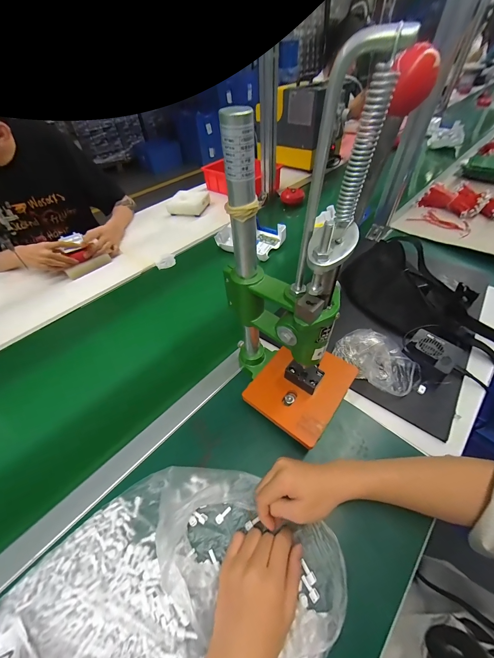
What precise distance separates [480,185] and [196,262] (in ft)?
3.04

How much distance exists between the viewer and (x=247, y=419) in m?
0.43

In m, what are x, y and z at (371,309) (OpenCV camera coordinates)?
(0.272, -0.042, 0.536)

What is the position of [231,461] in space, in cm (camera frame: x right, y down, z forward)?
(-2.6, 22.0, 40.5)

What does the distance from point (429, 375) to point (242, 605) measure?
0.42 meters

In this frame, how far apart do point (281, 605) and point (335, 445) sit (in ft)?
0.66

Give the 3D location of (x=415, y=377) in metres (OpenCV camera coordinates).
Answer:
(0.297, 0.085, 0.432)

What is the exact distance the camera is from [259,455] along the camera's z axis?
40.9 centimetres

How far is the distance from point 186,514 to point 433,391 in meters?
0.43

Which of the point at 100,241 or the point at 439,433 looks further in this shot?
the point at 100,241

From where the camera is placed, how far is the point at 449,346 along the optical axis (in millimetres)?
450

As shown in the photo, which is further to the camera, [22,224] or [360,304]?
[22,224]

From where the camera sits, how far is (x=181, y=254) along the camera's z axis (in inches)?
28.74

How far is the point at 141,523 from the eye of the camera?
327 millimetres

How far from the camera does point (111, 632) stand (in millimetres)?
260

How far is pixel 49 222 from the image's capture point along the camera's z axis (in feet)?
2.84

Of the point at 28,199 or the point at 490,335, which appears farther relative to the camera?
the point at 28,199

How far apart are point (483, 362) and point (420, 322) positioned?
12.2cm

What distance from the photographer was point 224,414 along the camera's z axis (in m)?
0.43

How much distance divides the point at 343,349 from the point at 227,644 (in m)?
0.42

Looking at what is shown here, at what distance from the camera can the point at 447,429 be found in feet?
1.26

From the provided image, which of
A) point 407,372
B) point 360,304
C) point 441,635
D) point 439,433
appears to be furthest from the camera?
point 360,304

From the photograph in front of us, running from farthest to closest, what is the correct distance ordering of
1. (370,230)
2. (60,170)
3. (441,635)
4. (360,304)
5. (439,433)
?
(60,170) → (370,230) → (360,304) → (439,433) → (441,635)
